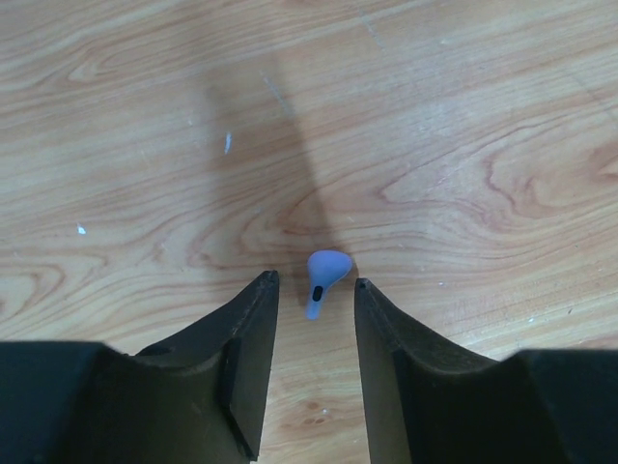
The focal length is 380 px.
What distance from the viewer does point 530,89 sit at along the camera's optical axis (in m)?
0.127

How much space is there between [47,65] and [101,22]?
2.2cm

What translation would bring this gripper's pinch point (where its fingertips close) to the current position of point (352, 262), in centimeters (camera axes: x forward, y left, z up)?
(0.1, -1.6, 0.8)

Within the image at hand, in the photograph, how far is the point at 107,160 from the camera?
12.8cm

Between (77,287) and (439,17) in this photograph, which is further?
(77,287)

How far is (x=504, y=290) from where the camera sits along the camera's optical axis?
0.527 ft

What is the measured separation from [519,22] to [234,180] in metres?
0.106

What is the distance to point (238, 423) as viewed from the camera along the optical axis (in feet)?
0.267

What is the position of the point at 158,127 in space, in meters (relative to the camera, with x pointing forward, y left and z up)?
(0.124, 0.052, 0.036)

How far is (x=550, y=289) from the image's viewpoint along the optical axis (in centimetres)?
16.2

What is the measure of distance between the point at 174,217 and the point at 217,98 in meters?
0.045

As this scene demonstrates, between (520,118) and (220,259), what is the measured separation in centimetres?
12.0

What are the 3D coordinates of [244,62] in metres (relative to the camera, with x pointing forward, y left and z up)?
(0.118, 0.022, 0.054)

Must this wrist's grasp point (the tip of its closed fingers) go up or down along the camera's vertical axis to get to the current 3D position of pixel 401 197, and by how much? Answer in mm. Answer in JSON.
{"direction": "up", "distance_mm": 32}

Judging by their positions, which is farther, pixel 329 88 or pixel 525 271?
pixel 525 271

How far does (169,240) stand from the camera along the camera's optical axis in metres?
0.141

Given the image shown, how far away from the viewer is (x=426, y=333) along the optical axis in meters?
0.089

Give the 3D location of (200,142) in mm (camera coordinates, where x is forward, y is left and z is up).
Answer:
(127, 39, 31)

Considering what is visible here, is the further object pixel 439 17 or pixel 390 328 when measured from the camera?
pixel 439 17

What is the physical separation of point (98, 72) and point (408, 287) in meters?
0.135

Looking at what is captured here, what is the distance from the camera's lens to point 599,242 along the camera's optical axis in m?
0.154

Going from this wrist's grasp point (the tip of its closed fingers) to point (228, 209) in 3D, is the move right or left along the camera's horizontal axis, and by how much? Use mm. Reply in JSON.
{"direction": "left", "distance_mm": 31}

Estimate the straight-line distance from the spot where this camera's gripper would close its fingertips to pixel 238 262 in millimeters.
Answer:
30

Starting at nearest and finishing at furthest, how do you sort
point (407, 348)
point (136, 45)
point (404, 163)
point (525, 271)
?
point (407, 348)
point (136, 45)
point (404, 163)
point (525, 271)

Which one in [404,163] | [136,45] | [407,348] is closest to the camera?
[407,348]

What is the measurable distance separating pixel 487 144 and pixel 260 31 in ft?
0.281

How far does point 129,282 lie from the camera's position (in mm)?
148
